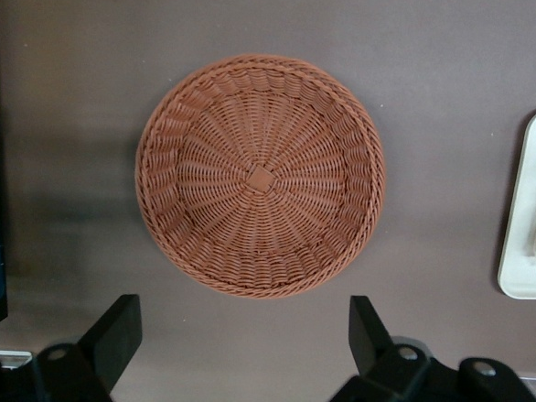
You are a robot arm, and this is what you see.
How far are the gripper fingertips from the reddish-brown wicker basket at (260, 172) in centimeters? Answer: 30.2 cm
